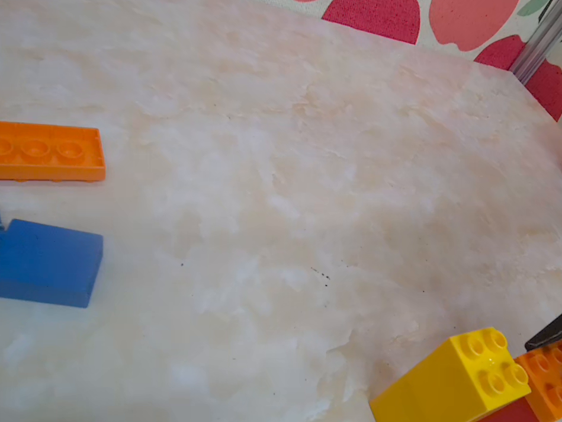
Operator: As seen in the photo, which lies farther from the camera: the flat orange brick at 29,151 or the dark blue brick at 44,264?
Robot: the flat orange brick
